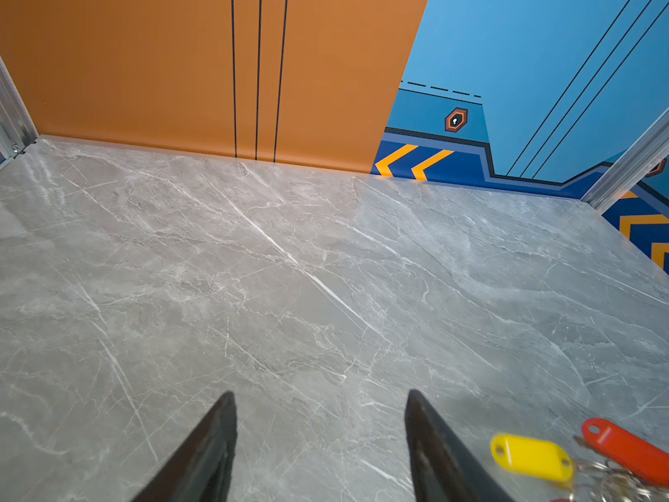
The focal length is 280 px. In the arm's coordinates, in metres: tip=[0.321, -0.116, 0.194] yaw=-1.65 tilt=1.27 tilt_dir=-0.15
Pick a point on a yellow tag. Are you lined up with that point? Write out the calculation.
Yellow tag: pixel (525, 455)
Where the gripper would land if it went straight down: (269, 493)
Offset right in the image ≈ 0.206 m
Offset up in the image ≈ 0.020 m
Image right, in the arm's axes = (cos(yaw), sin(yaw)) = (cos(-1.65), sin(-1.65)) = (-0.079, -0.997)
Image up, in the arm's axes = (-sin(yaw), cos(yaw)) = (0.997, -0.079)
Move = offset right × image right + offset up × image up = 0.206 × (-0.079, -0.997) + 0.020 × (0.997, -0.079) = (0.004, -0.207) m
Goal = tip + move = (0.321, -0.116) + (0.004, -0.207) = (0.325, -0.323) m
Distance to move = √(0.004² + (-0.207)²) = 0.207 m
Lined up (within 0.02 m)? 0.207 ≥ 0.02, so no
